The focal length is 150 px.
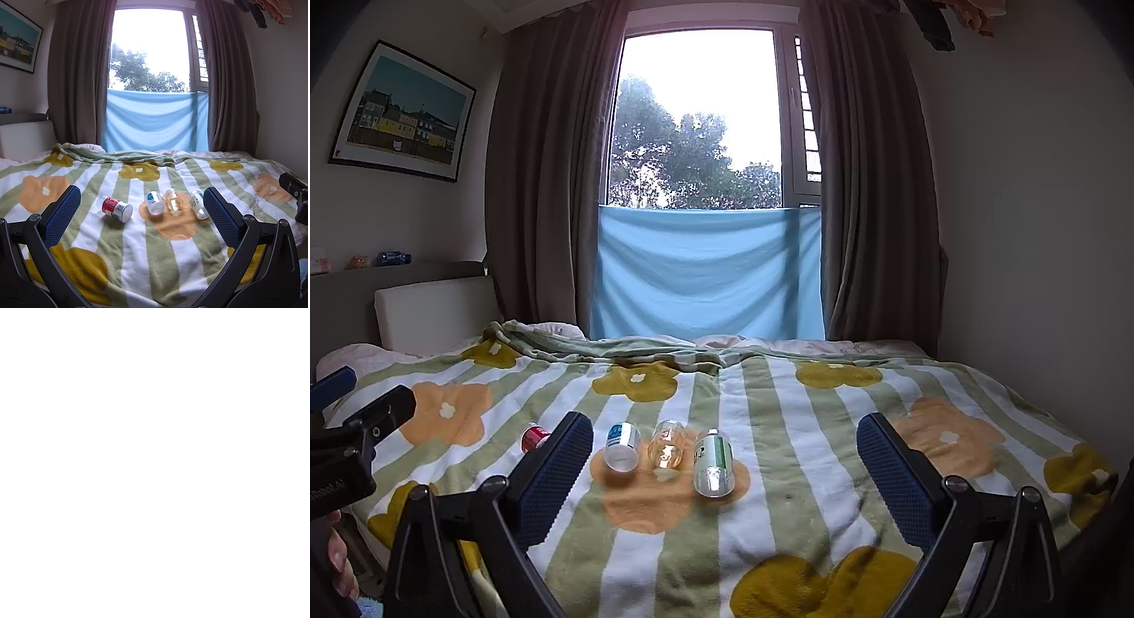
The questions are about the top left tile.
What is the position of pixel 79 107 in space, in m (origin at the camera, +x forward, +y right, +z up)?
(1.093, -0.631, 0.398)

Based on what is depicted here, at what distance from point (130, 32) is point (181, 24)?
614 millimetres

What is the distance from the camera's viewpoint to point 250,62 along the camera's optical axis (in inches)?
43.25

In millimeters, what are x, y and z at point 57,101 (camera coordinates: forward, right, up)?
(1080, -900, 485)

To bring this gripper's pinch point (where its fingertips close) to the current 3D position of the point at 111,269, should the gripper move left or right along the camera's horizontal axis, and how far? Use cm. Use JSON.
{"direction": "left", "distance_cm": 8.4}

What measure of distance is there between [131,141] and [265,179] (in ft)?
3.971

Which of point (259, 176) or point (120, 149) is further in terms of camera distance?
point (120, 149)

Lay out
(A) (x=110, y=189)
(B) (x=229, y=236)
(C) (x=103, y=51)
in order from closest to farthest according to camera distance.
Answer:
(B) (x=229, y=236) → (A) (x=110, y=189) → (C) (x=103, y=51)

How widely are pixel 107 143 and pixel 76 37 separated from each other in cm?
116.7

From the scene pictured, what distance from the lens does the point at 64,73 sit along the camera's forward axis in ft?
3.381

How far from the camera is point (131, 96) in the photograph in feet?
4.413

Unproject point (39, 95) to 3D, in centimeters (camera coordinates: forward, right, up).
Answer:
(98.0, -106.8, 54.7)

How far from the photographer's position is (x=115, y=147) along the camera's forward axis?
4.746ft

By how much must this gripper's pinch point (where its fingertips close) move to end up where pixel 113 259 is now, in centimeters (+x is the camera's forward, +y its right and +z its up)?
(16.2, -8.5, -24.6)

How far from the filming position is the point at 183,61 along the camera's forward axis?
132.8 centimetres

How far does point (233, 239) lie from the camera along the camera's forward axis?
68 millimetres

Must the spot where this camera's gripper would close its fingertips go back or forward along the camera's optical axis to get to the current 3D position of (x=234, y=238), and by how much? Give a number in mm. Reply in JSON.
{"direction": "back", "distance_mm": 66}

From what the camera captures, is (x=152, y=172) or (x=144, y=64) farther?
(x=144, y=64)

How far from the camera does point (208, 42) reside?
43.00 inches

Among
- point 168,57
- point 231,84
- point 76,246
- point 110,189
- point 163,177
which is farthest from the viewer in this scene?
point 168,57

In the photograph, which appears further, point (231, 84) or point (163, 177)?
point (231, 84)

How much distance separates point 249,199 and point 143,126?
1.143 metres

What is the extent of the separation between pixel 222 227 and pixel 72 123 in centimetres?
135.9

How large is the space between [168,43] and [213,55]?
51.6 cm

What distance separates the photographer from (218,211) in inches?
3.56

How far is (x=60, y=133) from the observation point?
1.150m

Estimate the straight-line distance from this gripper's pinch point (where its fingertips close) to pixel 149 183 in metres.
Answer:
0.624
